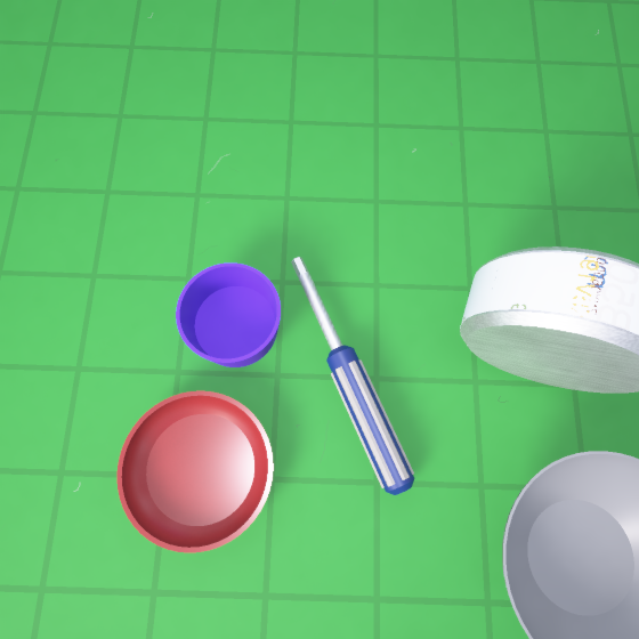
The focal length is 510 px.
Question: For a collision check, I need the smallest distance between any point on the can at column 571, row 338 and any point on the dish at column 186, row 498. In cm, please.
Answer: 10.2cm

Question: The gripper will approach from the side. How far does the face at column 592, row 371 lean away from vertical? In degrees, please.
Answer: 0°

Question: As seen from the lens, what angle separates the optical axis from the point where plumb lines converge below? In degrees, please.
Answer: 16°

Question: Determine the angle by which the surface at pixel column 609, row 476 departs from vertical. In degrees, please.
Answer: 38°

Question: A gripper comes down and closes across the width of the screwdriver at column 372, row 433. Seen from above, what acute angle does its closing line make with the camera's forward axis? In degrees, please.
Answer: 66°

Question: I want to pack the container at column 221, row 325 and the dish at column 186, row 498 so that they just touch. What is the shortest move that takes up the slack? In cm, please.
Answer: 1.4cm

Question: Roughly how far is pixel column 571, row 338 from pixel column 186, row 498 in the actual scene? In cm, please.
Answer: 18.3cm

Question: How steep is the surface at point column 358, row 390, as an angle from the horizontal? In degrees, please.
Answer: 6°

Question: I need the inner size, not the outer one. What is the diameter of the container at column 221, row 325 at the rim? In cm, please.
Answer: 4.6cm

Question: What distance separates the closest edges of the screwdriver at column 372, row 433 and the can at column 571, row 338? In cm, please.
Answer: 4.8cm

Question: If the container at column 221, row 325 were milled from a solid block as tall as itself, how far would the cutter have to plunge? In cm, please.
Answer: 2.2cm

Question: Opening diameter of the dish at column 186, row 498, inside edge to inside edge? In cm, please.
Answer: 6.7cm

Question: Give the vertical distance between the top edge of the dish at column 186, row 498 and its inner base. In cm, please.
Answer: 1.2cm

